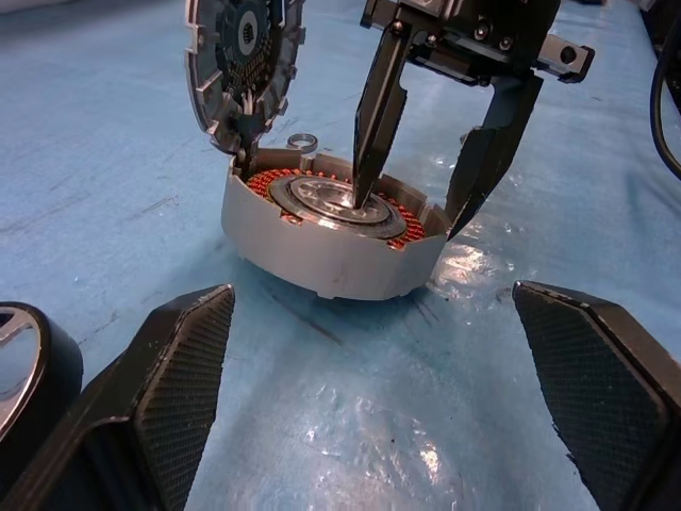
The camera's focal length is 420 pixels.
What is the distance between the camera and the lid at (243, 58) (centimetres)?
15.0 centimetres.
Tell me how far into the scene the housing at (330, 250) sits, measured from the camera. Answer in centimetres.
14.7 centimetres.
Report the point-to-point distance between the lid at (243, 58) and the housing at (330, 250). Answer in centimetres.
7.7 centimetres.
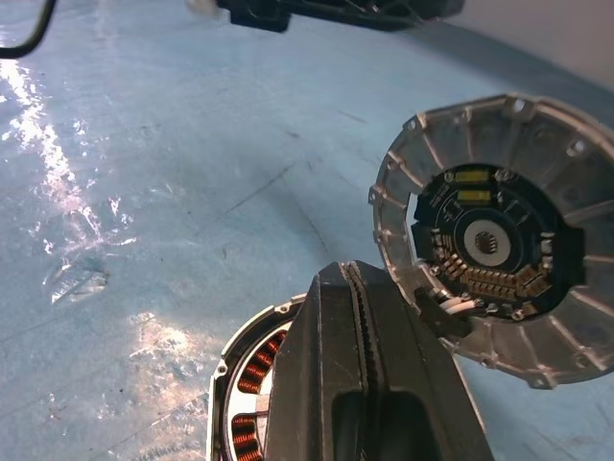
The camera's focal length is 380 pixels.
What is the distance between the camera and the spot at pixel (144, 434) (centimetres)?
14.3 centimetres.
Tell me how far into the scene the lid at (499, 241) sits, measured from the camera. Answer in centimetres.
11.6 centimetres.
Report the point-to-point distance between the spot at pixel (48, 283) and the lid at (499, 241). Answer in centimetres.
20.1 centimetres.
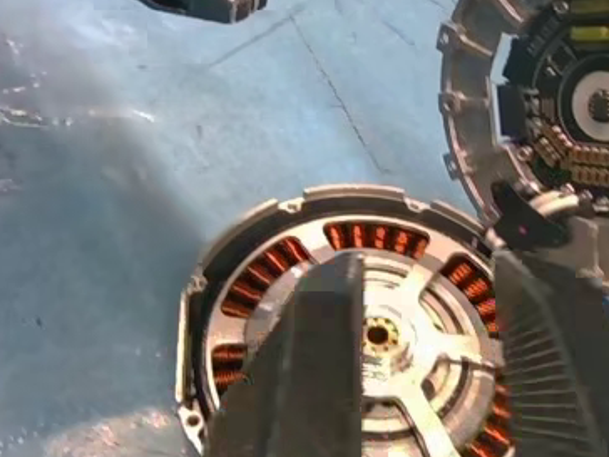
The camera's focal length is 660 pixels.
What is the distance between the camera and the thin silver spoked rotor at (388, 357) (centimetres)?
15.9 centimetres.
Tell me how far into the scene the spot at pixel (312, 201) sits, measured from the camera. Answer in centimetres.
17.8 centimetres.
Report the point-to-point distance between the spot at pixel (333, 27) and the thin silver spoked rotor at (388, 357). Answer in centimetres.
16.5 centimetres.
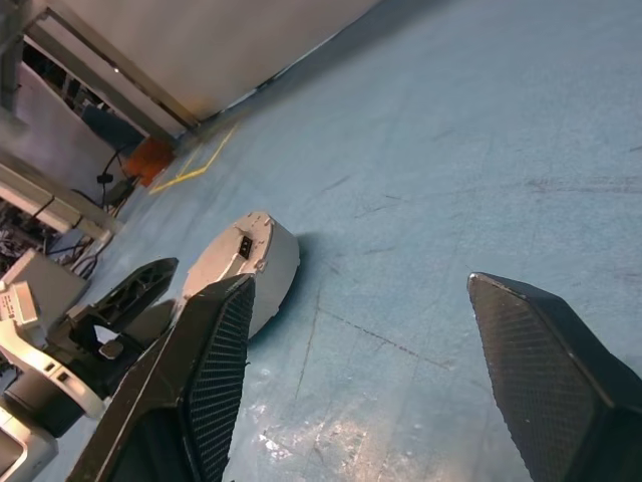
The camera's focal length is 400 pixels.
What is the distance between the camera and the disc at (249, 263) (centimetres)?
24.6 centimetres.
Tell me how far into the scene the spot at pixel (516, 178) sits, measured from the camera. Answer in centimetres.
18.3 centimetres.
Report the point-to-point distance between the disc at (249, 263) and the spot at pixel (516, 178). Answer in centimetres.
15.4 centimetres.
